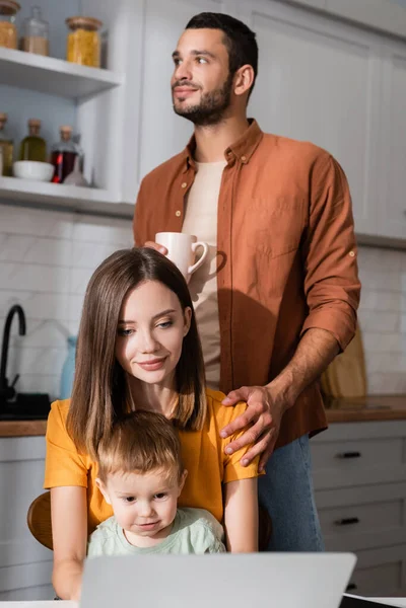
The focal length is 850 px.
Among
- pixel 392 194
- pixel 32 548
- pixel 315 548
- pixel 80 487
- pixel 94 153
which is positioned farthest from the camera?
pixel 392 194

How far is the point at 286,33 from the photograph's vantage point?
3252 mm

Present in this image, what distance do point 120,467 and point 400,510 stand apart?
2279 millimetres

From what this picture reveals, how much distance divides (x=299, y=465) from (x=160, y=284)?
1.85 feet

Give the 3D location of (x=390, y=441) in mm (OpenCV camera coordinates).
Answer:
(727, 534, 3301)

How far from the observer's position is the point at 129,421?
142 centimetres

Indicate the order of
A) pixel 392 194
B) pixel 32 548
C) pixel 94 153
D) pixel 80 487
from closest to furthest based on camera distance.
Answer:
pixel 80 487 < pixel 32 548 < pixel 94 153 < pixel 392 194

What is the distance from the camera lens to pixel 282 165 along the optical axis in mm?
1862

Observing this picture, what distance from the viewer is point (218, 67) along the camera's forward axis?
1.89 m

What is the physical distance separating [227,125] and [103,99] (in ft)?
3.90

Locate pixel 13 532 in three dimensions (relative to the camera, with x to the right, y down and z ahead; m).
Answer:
(-0.55, 0.66, 2.46)

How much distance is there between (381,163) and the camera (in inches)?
141

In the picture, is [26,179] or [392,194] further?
[392,194]

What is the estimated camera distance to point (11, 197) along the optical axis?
2.93 meters

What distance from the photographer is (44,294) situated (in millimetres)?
3076

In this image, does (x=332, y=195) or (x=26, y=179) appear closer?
(x=332, y=195)

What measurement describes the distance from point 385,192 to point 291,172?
186 cm

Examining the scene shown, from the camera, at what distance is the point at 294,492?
69.4 inches

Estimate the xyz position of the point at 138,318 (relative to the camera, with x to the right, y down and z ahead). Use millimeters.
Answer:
(-108, 25, 1428)

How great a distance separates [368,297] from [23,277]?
1758mm

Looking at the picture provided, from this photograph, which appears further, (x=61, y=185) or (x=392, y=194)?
(x=392, y=194)

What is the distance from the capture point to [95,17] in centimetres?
304

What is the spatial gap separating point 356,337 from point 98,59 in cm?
173
